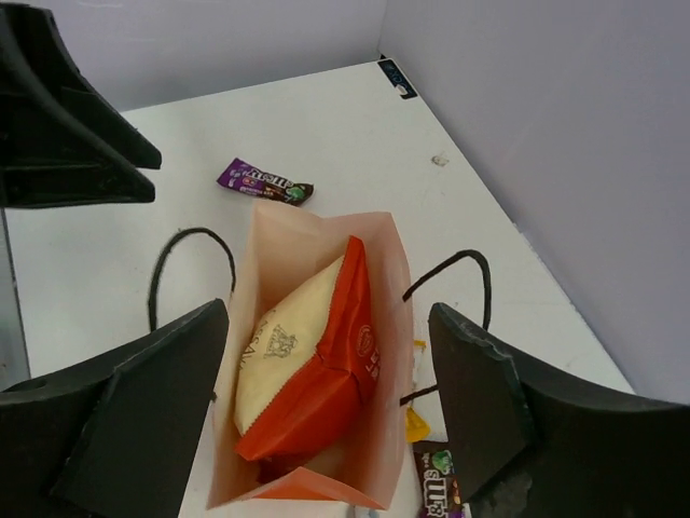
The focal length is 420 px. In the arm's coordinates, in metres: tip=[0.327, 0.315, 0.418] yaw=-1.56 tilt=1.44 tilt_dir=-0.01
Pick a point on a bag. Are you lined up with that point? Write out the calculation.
Bag: at (293, 243)
Going straight down, the gripper lands at: (300, 409)
Error right in the image ≈ -0.014 m
Error up in the image ≈ 0.137 m
Image right, in the arm's axes = (cos(yaw), sin(yaw)) = (cos(-1.56), sin(-1.56)) = (0.011, -1.000)
Image up, in the arm's axes = (-sin(yaw), cos(yaw)) = (1.000, 0.011)
Move = error right * image right + error up * image up = -0.014 * (0.011, -1.000) + 0.137 * (1.000, 0.011) = (0.137, 0.016) m
Goal = tip + move = (0.327, 0.315) + (0.137, 0.016) = (0.464, 0.331) m
Distance to move = sqrt(0.137^2 + 0.016^2) = 0.138 m
Lined up (within 0.02 m)? 0.138 >= 0.02, so no
